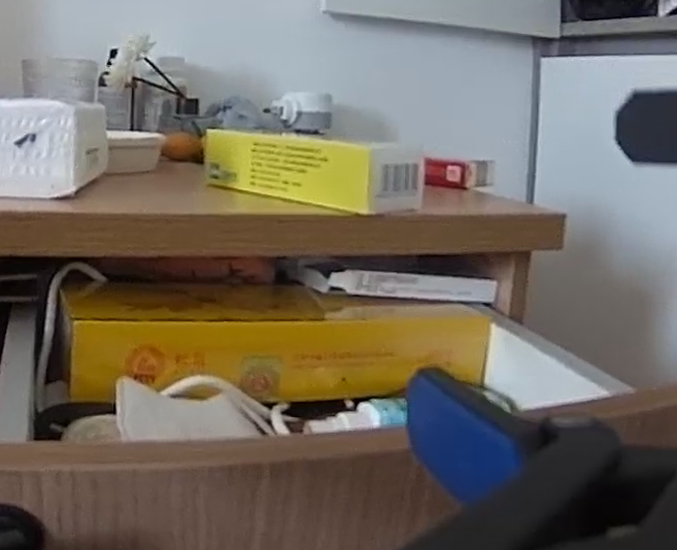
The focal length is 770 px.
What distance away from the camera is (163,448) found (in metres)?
0.205

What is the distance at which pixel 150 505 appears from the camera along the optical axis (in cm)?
19.9

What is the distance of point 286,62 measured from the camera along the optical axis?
885 millimetres

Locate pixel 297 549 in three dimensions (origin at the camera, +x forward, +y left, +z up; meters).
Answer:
(0.219, 0.009, -0.082)

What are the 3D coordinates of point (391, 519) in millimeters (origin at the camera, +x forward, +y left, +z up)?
(227, -18, -75)

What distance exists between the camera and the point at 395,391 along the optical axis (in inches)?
19.06

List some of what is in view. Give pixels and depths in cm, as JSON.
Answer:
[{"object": "wooden drawer", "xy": [338, 479], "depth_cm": 21.7}, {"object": "slim white box", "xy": [400, 283], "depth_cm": 51.7}, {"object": "nightstand", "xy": [246, 219], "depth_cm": 42.9}, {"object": "long flat yellow carton", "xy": [277, 339], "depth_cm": 44.0}]

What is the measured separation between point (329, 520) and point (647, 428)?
0.123 meters

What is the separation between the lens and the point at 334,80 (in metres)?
0.914

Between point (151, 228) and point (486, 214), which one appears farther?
point (486, 214)

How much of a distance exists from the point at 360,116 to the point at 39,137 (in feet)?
1.867

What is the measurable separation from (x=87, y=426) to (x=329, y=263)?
0.736 feet

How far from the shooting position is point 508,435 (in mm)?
109

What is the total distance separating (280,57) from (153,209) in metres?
0.509

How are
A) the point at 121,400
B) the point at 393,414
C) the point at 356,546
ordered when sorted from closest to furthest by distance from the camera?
the point at 356,546 → the point at 121,400 → the point at 393,414

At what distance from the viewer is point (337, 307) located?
49.0 centimetres

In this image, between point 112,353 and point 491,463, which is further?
point 112,353

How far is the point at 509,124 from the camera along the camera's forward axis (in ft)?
3.353
